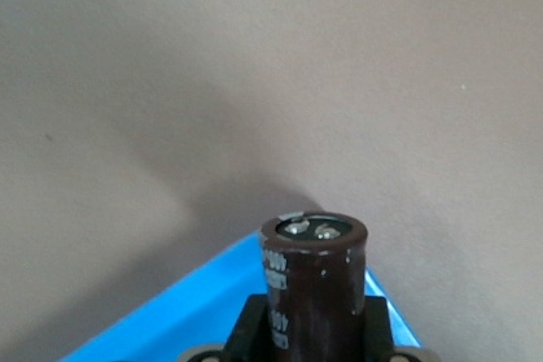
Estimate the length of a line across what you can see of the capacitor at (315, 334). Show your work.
Actual size ≈ 2.5 cm
Edge pixels: (271, 334), (363, 334)
Apparent size = 363 - 271 = 92 px
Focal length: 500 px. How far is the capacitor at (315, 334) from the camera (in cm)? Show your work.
Depth = focal length · actual size / apparent size = 500 · 2.5 / 92 = 13.6 cm
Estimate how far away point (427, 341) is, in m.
0.264
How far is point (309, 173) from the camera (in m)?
0.243
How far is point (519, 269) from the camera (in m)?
0.266
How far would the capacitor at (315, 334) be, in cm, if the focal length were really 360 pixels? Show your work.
Depth = focal length · actual size / apparent size = 360 · 2.5 / 92 = 9.8 cm
